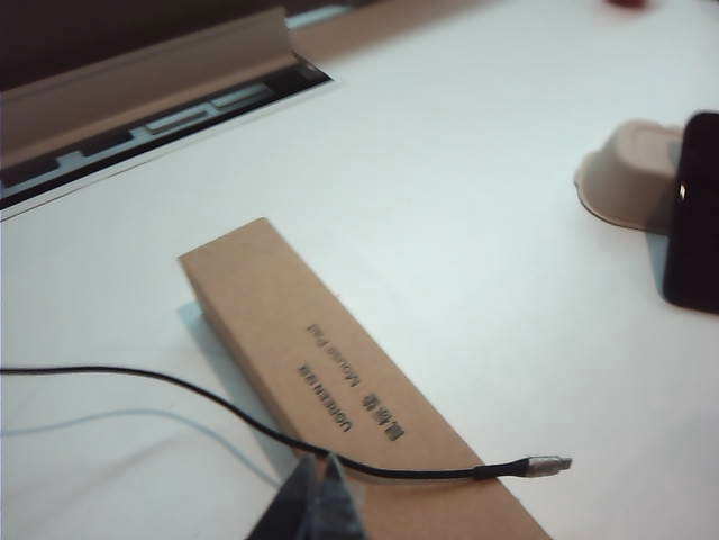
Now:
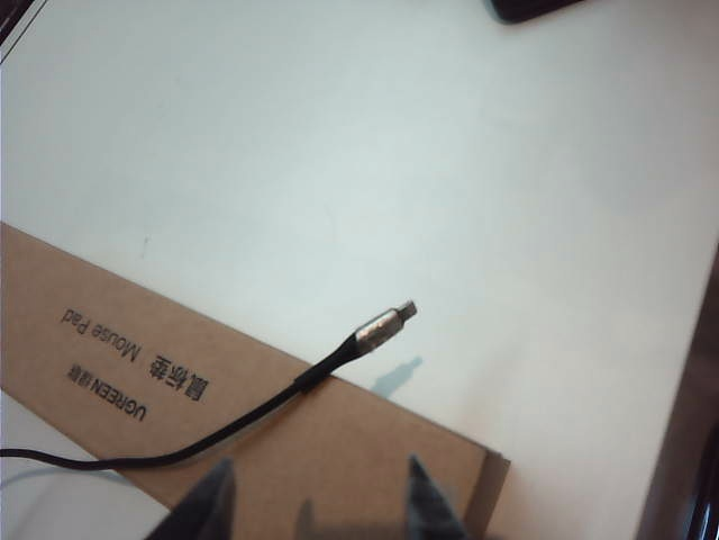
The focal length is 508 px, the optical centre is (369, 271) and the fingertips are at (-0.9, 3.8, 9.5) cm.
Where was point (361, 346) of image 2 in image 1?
[529, 470]
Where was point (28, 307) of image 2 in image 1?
[284, 305]
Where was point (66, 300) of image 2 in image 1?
[314, 317]
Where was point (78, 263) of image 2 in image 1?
[329, 296]
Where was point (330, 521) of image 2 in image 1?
out of view
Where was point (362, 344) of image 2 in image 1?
[530, 469]
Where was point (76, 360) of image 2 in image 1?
[309, 362]
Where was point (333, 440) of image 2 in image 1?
[486, 524]
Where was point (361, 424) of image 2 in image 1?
[510, 525]
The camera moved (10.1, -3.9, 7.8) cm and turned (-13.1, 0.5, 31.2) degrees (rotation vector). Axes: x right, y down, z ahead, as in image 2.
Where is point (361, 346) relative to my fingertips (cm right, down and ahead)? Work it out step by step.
Match in image 1: (529, 470)
Lens distortion: small
With the camera's turn undone = (529, 470) rotated by (13.1, -0.5, -31.2) degrees = (565, 247)
Parallax in x = 565 - 361 = 204 px
Pixels from centre = 565 - 369 = 196 px
Depth = (focal length * move right - pixels from centre * move ahead) / parallax = (508 * 10.1 - 196 * 7.8) / 204 = (5130.8 - 1528.8) / 204 = 3602 / 204 = 17.7 cm
Right of the camera = (x - centre x) * depth / focal length = (361 - 369) * 17.7 / 508 = -0.3 cm
Down from the camera = (y - centre y) * depth / focal length = (346 - 271) * 17.7 / 508 = 2.6 cm
Offset = (right, down, depth) - fingertips = (-0.3, 2.6, 17.7) - (-0.9, 3.8, 9.5) = (0.6, -1.2, 8.2) cm
Is that point where the fingertips would close? no
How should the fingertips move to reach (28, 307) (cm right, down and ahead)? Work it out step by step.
Match in image 1: (284, 305)
Lens distortion: small
With the camera's turn undone = (284, 305) rotated by (13.1, -0.5, -31.2) degrees = (279, 235)
Parallax in x = 279 - 28 = 251 px
Pixels from centre = 279 - 369 = -90 px
Depth = (focal length * move right - pixels from centre * move ahead) / parallax = (508 * 10.1 - (-90) * 7.8) / 251 = (5130.8 - (-702)) / 251 = 5832.8 / 251 = 23.2 cm
Right of the camera ≈ -15.4 cm
Down from the camera ≈ 1.6 cm
Offset = (right, down, depth) - fingertips = (-15.4, 1.6, 23.2) - (-0.9, 3.8, 9.5) = (-14.5, -2.2, 13.7) cm
Is that point where the fingertips would close? no
